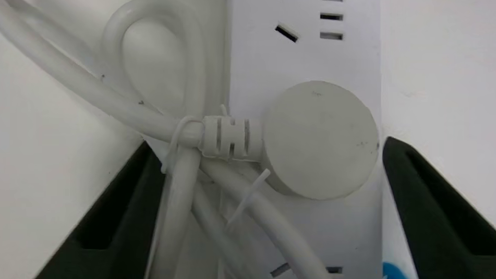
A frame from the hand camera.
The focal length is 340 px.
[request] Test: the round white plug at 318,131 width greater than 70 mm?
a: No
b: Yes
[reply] a
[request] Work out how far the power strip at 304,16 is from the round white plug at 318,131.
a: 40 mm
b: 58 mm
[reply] a
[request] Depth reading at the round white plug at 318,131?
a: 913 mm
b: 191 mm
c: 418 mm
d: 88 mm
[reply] d
